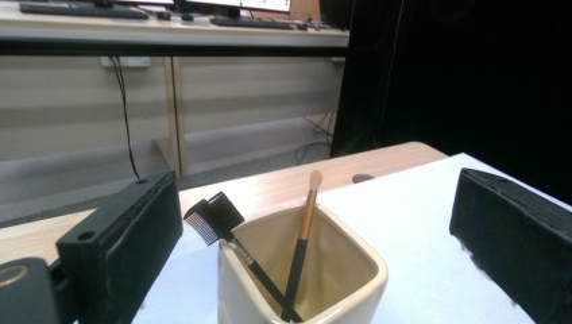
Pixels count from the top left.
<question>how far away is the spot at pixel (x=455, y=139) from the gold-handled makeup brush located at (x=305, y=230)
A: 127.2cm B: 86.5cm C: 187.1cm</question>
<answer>A: 127.2cm</answer>
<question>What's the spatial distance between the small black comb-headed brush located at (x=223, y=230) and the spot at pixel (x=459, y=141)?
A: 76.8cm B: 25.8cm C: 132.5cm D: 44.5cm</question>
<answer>C: 132.5cm</answer>
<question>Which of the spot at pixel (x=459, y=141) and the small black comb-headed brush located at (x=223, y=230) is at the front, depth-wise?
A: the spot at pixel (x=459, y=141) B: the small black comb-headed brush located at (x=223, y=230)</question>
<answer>B: the small black comb-headed brush located at (x=223, y=230)</answer>
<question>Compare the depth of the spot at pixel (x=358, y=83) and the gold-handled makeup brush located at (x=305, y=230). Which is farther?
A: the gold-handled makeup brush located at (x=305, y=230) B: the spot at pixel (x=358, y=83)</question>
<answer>B: the spot at pixel (x=358, y=83)</answer>
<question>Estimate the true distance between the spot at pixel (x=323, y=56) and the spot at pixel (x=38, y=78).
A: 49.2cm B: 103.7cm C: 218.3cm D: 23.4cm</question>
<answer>B: 103.7cm</answer>
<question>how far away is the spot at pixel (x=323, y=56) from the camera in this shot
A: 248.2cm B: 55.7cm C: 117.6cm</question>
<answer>C: 117.6cm</answer>
